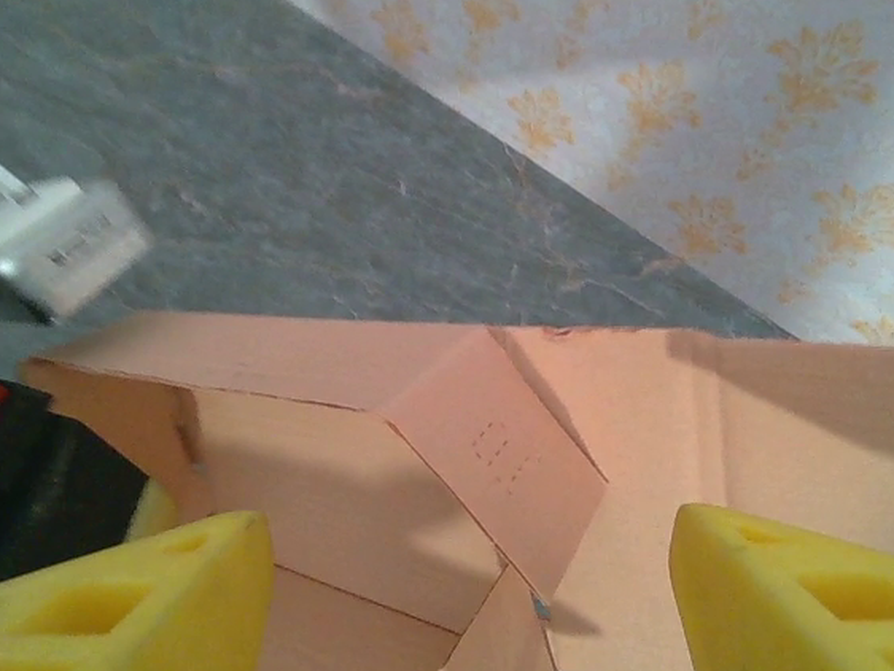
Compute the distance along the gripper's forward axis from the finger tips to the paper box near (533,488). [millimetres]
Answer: 32 mm
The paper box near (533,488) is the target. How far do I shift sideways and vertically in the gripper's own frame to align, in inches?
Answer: Right by 0.5 in, down by 0.8 in
